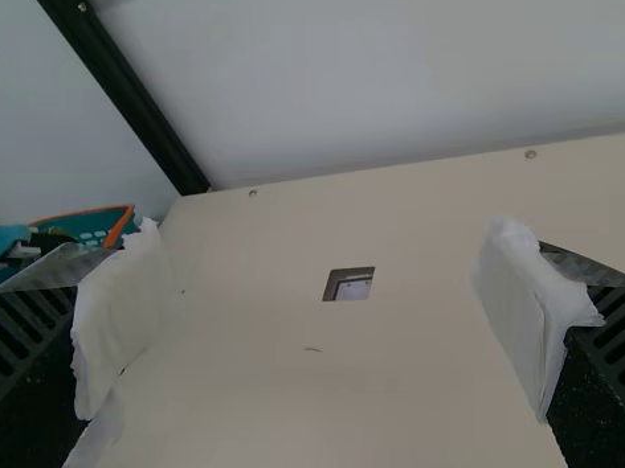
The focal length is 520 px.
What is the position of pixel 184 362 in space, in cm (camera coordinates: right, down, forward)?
(-16.0, 16.3, 66.4)

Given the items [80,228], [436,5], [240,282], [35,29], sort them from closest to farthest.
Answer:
[436,5] → [240,282] → [35,29] → [80,228]

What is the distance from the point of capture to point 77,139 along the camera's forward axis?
3.152 ft

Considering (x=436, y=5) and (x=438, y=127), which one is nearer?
(x=436, y=5)

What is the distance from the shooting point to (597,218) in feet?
1.833

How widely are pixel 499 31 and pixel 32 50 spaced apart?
695mm

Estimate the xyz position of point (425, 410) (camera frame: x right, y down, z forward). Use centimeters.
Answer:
(11.0, 17.1, 49.0)

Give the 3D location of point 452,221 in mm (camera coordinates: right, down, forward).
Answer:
(178, -16, 649)

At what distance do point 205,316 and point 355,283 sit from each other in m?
0.212

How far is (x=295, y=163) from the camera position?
0.882 meters

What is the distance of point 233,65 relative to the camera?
2.581ft

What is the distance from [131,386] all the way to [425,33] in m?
0.591

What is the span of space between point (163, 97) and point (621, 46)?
66.5cm

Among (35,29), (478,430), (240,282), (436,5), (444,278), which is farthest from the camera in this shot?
(35,29)

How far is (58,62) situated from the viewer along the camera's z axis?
0.848m

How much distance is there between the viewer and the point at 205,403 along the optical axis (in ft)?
1.982

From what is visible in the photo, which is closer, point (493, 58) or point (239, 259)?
point (493, 58)

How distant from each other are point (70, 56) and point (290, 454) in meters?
0.681

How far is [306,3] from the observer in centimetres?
69.2

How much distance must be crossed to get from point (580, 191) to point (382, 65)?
31.3 centimetres

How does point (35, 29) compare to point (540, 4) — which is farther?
point (35, 29)

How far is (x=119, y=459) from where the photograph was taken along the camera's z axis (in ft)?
1.962

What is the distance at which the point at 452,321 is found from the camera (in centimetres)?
54.7
